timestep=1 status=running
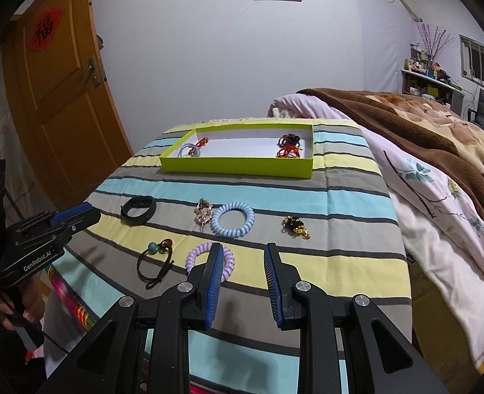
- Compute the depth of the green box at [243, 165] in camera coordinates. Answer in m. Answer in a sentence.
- From where the picture was taken, the green box at [243, 165] is about 0.299 meters away.
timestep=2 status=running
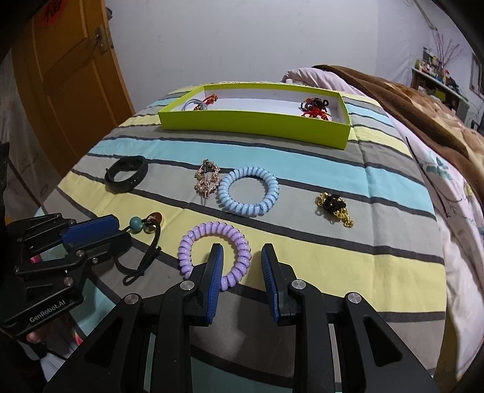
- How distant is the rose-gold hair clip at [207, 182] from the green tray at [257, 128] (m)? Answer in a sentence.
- The distance separating the green tray at [257, 128] and the rose-gold hair clip at [207, 182] is roughly 0.096 meters.
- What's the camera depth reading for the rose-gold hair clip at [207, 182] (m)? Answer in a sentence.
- In camera coordinates, the rose-gold hair clip at [207, 182] has a depth of 0.179 meters.
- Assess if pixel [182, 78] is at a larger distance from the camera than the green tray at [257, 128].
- Yes
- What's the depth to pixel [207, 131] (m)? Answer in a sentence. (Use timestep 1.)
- From the lens, pixel [207, 131] is about 0.446 meters away.
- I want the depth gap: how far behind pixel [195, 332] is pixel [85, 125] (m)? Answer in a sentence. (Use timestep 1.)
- The depth of pixel [85, 125] exceeds that of pixel [195, 332] by 0.705 meters.
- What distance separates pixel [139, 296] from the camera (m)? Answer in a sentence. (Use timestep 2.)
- In camera coordinates, pixel [139, 296] has a depth of 0.066 meters.
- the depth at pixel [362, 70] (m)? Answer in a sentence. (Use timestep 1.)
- The distance from the camera to pixel [362, 70] is 1.262 meters.
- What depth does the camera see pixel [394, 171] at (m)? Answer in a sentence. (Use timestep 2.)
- The camera's distance to pixel [394, 171] comes out to 0.157 meters.
